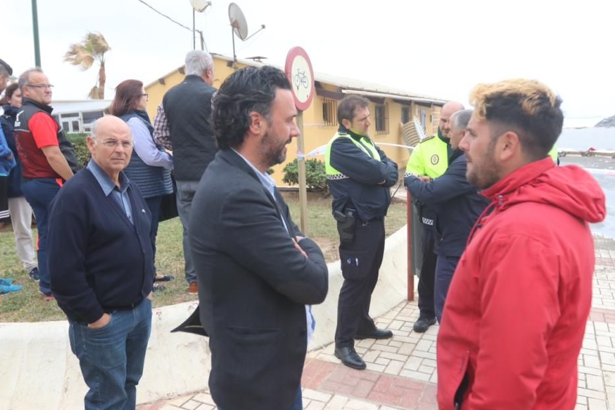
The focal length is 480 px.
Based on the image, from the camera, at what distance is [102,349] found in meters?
2.35

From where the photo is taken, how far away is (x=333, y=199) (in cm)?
395

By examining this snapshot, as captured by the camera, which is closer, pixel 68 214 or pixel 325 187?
pixel 68 214

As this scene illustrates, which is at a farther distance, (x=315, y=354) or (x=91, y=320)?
(x=315, y=354)

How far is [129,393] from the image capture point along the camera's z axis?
2.69 m

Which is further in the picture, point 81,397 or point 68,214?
point 81,397

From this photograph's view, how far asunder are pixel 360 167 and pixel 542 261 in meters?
2.44

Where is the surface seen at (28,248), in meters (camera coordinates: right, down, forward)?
(-2.85, 0.44, 4.86)

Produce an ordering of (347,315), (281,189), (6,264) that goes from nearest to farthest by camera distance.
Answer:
(347,315) → (6,264) → (281,189)

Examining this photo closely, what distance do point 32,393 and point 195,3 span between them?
25.3 ft

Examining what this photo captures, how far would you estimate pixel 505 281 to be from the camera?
4.23 feet

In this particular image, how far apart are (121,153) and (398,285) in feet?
12.9

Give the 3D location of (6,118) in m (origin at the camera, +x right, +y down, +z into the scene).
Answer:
(-3.05, -0.88, 4.83)

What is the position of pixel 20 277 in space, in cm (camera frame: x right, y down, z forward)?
(-299, 76, 497)

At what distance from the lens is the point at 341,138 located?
12.5ft

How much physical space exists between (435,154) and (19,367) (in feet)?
11.2

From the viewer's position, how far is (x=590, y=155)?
1050 centimetres

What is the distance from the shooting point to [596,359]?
396 centimetres

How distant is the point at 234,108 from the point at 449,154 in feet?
7.96

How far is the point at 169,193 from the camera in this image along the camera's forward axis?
4579mm

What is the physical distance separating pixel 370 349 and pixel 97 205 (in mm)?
2771

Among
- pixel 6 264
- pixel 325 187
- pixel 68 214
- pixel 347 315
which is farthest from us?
pixel 325 187

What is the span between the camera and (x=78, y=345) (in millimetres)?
2377
